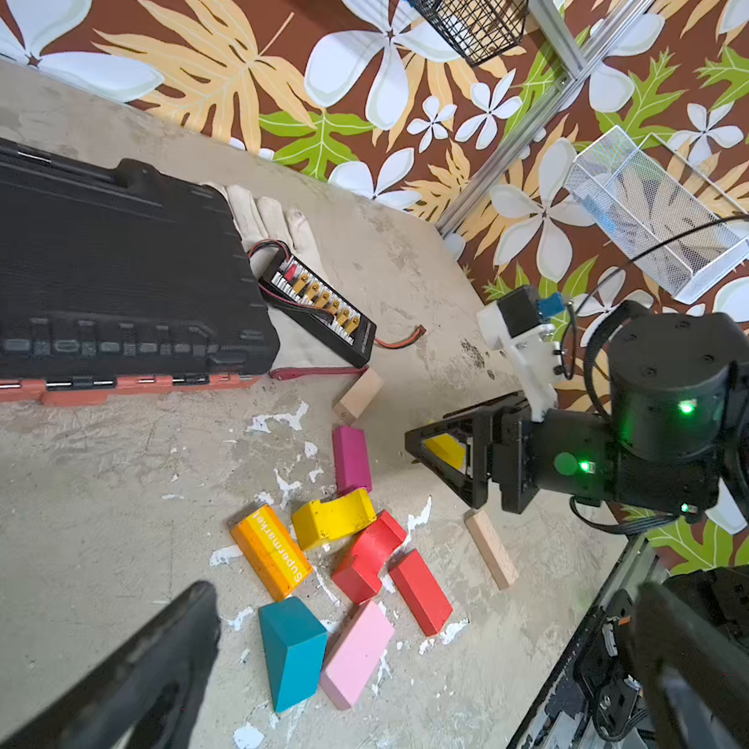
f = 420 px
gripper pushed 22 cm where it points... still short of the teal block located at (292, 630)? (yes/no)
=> No.
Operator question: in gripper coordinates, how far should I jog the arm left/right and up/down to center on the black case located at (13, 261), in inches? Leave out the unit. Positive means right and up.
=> -9.3, 1.3
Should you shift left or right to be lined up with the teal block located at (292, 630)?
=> left
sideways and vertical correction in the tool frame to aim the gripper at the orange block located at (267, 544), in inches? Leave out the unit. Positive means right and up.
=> -4.3, -5.8
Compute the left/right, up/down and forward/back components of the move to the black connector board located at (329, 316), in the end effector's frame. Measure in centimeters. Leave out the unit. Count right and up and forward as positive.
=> -9.8, -6.6, 36.8
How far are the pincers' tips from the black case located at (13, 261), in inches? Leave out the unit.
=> 11.8
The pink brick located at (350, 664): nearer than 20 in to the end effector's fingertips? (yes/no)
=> Yes.
